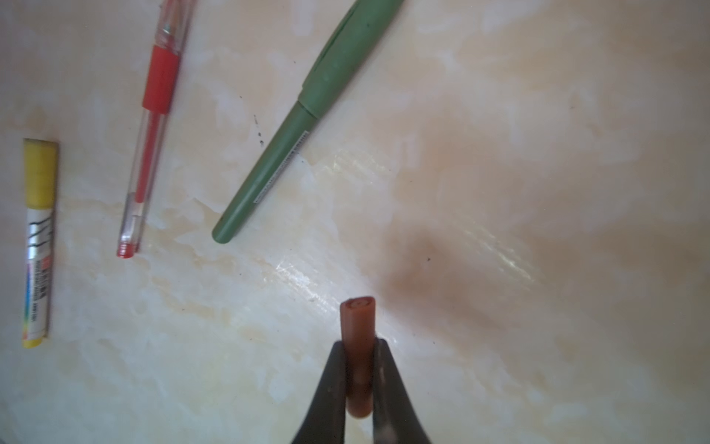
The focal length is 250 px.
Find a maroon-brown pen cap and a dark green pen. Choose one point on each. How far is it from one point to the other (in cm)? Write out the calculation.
Maroon-brown pen cap: at (358, 327), depth ≈ 8.3 cm
Dark green pen: at (291, 126), depth ≈ 11.3 cm
Offset in the image plane ≈ 7.9 cm
Depth offset = 11.3 − 8.3 = 3.0 cm
Total distance = √(offset in the image plane² + depth offset²) = √(7.9² + 3.0²) = 8.5 cm
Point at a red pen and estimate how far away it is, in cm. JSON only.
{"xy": [151, 146], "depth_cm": 13.9}
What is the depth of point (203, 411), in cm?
15.9
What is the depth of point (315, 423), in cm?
6.1
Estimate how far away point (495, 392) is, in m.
0.118
